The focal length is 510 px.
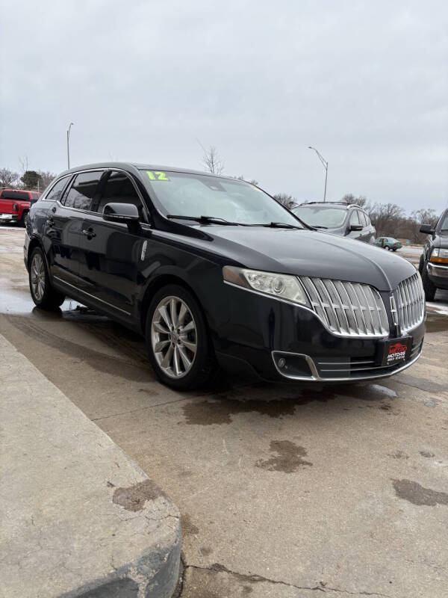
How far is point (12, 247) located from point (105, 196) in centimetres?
1071

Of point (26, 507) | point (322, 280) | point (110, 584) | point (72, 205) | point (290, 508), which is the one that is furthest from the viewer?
point (72, 205)

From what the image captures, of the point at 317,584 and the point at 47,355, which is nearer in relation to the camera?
the point at 317,584

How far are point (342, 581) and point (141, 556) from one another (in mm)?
779

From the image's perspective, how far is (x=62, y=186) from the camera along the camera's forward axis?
5.92 metres

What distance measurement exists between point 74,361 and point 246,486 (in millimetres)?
2324

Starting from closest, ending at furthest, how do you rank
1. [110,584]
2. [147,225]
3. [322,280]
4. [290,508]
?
[110,584], [290,508], [322,280], [147,225]

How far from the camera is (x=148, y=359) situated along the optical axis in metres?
4.38

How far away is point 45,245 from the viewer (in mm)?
5848

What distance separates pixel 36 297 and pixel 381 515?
16.7ft

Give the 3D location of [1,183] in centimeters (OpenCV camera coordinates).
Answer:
(-2699, -1397, 6153)

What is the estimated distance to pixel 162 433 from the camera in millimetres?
3084

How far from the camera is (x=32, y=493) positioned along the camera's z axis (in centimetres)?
212

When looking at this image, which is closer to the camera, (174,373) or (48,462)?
(48,462)

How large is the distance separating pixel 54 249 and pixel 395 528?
4.55 meters

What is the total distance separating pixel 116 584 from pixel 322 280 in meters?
2.10

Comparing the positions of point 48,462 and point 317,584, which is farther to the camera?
point 48,462

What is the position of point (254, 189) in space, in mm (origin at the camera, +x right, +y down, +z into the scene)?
(323, -1140, 5297)

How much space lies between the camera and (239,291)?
3.22 m

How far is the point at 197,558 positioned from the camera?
80.3 inches

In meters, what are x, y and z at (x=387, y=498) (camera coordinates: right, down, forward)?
(0.81, 0.99, 2.52)

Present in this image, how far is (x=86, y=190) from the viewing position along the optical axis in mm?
5266

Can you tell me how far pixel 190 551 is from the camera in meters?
2.08
